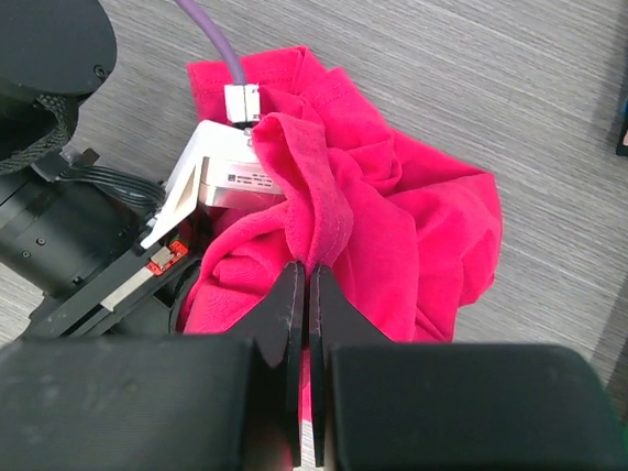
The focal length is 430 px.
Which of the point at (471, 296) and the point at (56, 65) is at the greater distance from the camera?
the point at (471, 296)
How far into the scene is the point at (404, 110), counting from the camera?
about 280 millimeters
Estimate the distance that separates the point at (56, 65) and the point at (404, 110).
about 206 millimeters
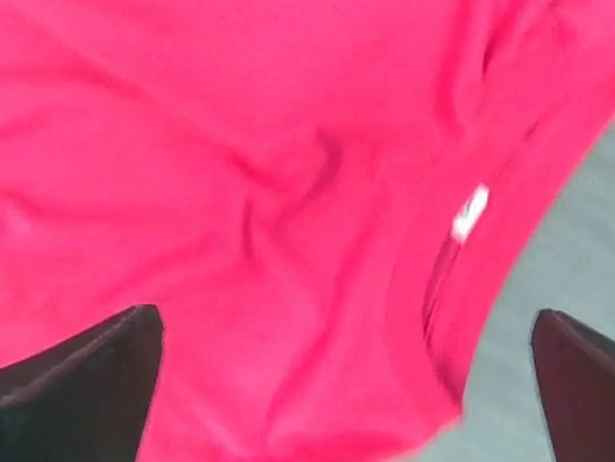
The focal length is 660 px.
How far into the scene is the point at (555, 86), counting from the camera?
about 310 millimeters
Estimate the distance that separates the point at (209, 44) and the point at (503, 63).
about 140 millimeters
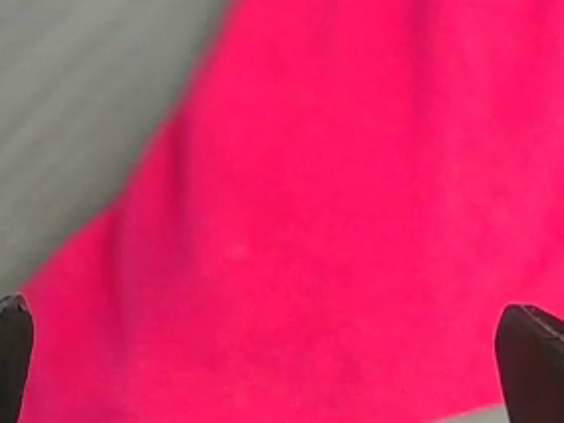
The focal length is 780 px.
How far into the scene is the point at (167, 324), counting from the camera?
about 304 millimeters
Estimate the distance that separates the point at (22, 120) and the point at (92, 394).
about 111 millimeters
